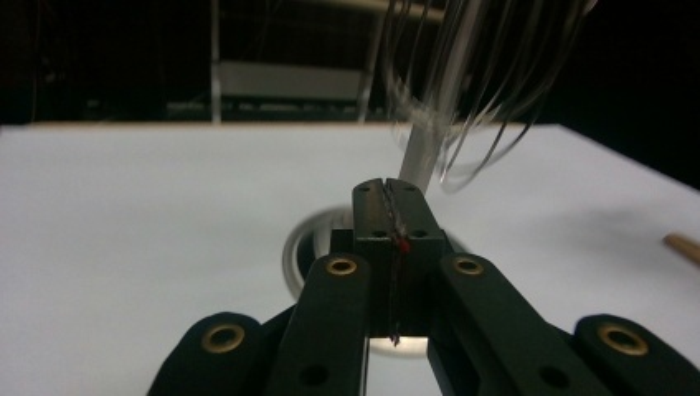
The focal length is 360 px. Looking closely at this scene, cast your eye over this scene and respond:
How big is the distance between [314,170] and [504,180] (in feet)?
0.735

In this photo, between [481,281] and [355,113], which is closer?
[481,281]

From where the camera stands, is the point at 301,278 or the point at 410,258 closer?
the point at 410,258

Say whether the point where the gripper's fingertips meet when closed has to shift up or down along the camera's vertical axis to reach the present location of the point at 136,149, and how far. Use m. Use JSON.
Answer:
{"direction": "up", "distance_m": 0.048}

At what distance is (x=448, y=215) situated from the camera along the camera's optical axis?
32.9 centimetres

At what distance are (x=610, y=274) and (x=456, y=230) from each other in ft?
0.422

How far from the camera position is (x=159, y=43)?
1.373 metres

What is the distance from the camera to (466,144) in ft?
1.631

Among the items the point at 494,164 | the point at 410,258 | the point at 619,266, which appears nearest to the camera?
the point at 410,258

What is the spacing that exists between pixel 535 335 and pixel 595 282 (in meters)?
0.284

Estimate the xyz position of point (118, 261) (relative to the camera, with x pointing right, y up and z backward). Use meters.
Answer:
(-0.141, -0.038, -0.216)

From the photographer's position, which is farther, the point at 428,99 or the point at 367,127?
the point at 367,127

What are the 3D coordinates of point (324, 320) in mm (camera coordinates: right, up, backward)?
(-4, -20, -59)

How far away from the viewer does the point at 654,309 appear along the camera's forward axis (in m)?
0.267

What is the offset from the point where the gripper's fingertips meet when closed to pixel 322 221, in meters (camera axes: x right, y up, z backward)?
(-0.031, -0.016, -0.164)

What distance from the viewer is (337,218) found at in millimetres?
284

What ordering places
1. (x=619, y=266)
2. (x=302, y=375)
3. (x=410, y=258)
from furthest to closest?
(x=619, y=266) → (x=410, y=258) → (x=302, y=375)

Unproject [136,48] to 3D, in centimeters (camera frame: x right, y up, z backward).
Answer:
(-86.4, 60.7, -143.7)

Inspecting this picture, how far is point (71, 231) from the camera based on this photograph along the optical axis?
0.230 metres

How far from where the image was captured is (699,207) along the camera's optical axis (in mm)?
457

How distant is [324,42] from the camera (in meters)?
1.760

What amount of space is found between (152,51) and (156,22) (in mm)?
115

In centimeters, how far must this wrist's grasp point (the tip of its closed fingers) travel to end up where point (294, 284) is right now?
12.9

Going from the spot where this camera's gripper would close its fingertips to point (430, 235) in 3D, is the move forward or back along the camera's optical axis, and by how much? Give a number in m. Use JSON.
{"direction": "back", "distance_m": 0.030}

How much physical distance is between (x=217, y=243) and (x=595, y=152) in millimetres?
595

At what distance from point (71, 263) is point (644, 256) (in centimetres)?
45.2

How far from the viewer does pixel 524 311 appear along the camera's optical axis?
60 mm
